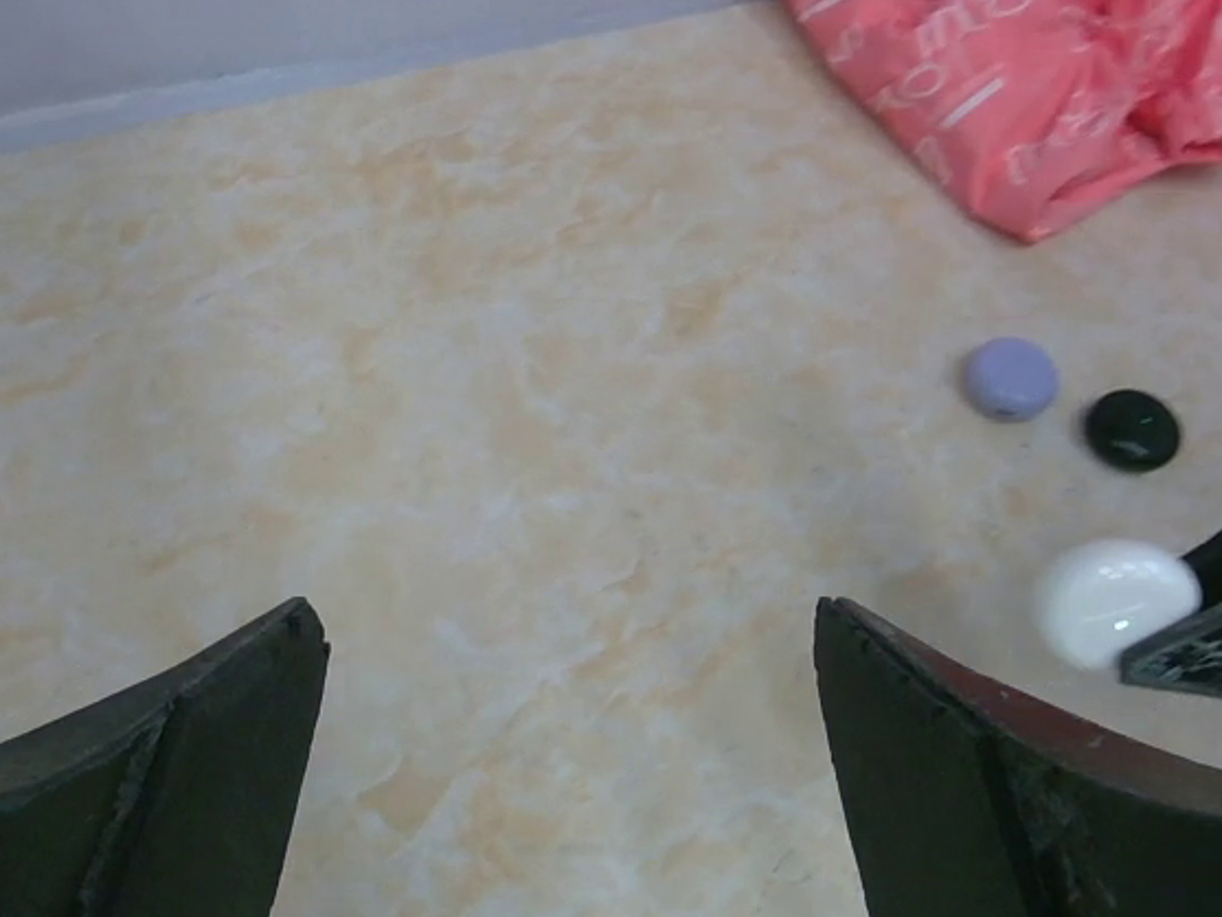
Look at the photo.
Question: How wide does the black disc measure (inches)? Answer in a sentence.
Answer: It's about 1.8 inches across.

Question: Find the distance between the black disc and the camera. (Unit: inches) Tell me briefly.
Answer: Roughly 18.1 inches from the viewpoint.

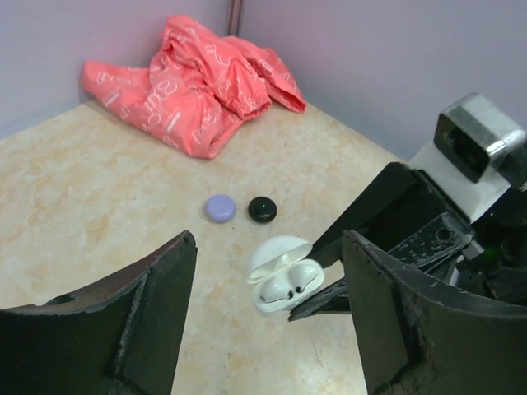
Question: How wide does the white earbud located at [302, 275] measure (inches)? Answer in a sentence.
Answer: It's about 0.7 inches across.

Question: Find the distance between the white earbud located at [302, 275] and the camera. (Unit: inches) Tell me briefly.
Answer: Roughly 7.7 inches from the viewpoint.

